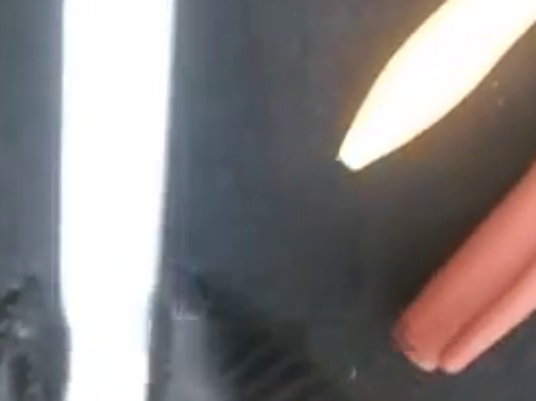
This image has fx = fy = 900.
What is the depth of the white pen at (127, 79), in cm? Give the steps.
Actual size ≈ 1.4 cm
Endpoints: (62, 78), (169, 80)
Apparent size = sqrt((169 - 62)^2 + (80 - 78)^2) = 107 px
Depth = focal length * actual size / apparent size = 900 * 1.4 / 107 = 11.8 cm
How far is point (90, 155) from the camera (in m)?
0.12
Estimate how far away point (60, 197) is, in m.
0.14
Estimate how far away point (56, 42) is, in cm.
13.0
